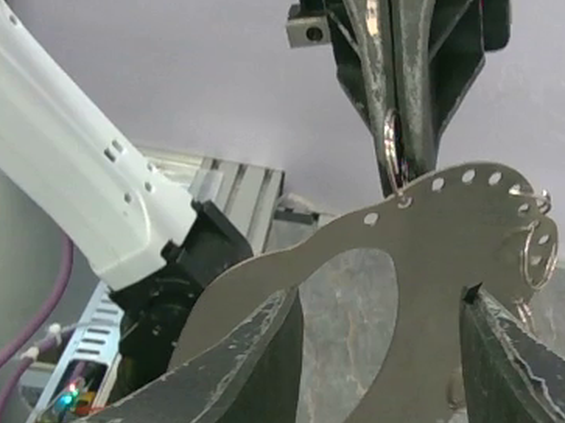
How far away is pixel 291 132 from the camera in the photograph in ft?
2.44

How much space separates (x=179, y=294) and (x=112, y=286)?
0.04m

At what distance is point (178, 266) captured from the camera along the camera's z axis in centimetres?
41.5

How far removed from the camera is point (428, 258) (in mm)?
170

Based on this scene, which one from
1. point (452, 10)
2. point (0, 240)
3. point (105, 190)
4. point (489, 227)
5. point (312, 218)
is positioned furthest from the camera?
point (312, 218)

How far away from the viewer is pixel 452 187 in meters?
0.16

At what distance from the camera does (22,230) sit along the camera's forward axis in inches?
25.60

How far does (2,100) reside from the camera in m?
0.38

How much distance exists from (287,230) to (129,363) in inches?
10.59

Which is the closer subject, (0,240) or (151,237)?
(151,237)

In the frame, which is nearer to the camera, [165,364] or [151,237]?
[151,237]

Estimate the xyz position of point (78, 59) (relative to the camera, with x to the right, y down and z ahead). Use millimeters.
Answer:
(-203, -155, 730)

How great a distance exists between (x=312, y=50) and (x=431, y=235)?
54.1 centimetres

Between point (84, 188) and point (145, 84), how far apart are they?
354 millimetres

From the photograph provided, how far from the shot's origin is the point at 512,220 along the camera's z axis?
0.16m

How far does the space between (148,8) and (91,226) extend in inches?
13.42

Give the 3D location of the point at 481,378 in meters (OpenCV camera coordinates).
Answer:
(0.029, 0.024, 0.094)

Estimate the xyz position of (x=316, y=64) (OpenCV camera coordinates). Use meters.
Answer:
(0.037, -0.149, 0.692)

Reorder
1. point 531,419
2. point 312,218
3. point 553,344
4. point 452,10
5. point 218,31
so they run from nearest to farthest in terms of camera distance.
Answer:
point 531,419, point 452,10, point 553,344, point 218,31, point 312,218

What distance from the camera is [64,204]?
40.8 centimetres

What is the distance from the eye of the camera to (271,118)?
73.6cm

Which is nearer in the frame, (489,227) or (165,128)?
(489,227)

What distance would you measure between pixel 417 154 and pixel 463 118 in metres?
0.56
